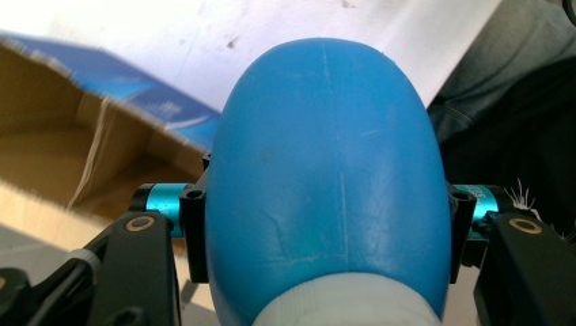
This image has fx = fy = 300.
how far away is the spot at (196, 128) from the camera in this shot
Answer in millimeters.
Depth: 258 millimeters.

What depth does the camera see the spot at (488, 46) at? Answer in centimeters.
The spot at (488, 46) sits about 47 centimeters away.

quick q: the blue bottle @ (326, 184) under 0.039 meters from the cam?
no

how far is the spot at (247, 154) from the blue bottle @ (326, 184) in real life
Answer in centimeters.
Around 2 centimeters, point to point.

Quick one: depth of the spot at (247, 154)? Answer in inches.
Maybe 3 inches.

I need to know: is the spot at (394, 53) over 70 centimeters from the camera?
no

